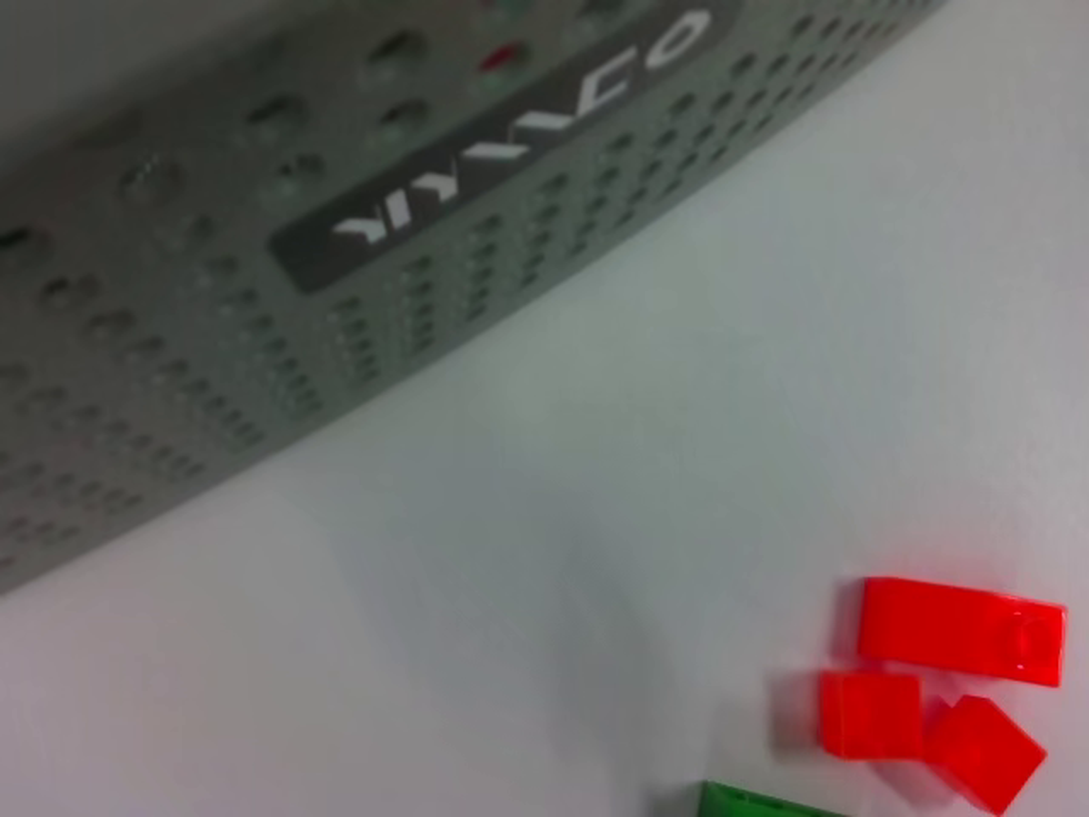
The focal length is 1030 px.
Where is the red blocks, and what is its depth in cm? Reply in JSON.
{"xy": [953, 630], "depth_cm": 19.5}
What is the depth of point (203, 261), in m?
0.09
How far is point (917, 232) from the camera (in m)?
0.23
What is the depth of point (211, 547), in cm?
19.9
